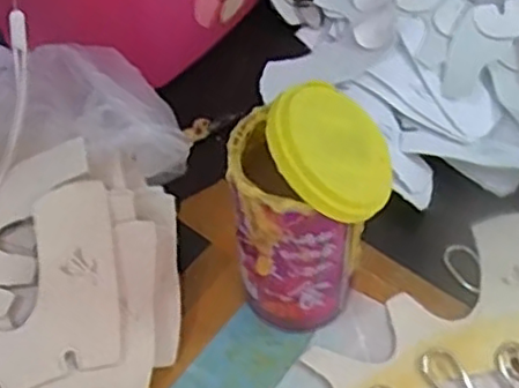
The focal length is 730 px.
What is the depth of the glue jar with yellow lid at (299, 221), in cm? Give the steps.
Edges: (306, 82), (305, 331)
True size ≈ 12.4 cm
Size in the image = √((306 - 305)² + (331 - 82)²) = 249 px
Depth = focal length × true size / size in the image = 730 × 12.4 / 249 = 36.4 cm
